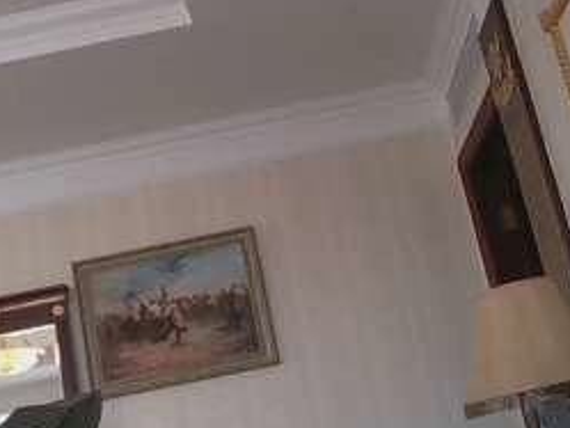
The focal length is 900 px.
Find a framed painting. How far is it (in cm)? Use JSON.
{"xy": [175, 312], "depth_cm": 379.8}
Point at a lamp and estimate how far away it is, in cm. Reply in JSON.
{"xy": [536, 346], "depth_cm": 233.2}
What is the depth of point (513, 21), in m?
2.77
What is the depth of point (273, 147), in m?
3.99
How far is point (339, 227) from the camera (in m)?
3.87
